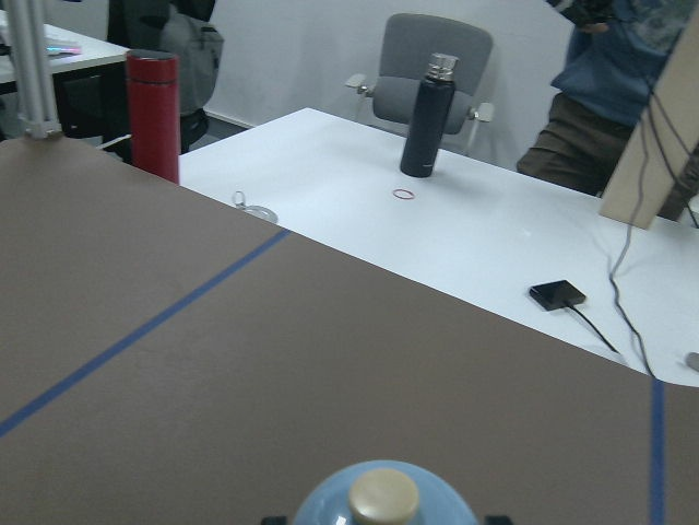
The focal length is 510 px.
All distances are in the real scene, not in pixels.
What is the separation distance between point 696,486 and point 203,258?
459 millimetres

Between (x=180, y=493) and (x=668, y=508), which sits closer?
(x=180, y=493)

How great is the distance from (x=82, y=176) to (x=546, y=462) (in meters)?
0.59

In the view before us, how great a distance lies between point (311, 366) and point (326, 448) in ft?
0.25

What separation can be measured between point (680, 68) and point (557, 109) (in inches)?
15.19

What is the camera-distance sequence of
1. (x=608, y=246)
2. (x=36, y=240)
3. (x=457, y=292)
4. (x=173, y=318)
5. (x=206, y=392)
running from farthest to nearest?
(x=608, y=246) → (x=457, y=292) → (x=36, y=240) → (x=173, y=318) → (x=206, y=392)

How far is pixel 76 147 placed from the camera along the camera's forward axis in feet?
2.24

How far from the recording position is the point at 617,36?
41.56 inches

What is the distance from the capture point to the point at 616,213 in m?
1.01

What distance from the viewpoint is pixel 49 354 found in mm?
383

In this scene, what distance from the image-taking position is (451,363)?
43.6 centimetres

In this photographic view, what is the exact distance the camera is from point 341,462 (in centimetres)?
34.3

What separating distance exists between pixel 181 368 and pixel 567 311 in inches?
21.59

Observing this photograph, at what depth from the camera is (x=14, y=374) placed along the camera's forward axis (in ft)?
1.19

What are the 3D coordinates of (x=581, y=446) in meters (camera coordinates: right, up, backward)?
(0.175, -0.138, -0.383)

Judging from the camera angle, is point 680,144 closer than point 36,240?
No

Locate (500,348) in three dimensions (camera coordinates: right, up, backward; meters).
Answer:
(0.138, -0.076, -0.463)

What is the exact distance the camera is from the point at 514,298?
72.6cm

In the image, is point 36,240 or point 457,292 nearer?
point 36,240

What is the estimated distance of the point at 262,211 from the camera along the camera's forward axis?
806 millimetres

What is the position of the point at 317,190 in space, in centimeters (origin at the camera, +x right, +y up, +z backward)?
(-5.8, 13.2, -90.7)

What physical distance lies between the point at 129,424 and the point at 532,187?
935 mm

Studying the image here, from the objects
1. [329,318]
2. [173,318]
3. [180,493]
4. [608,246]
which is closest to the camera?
[180,493]
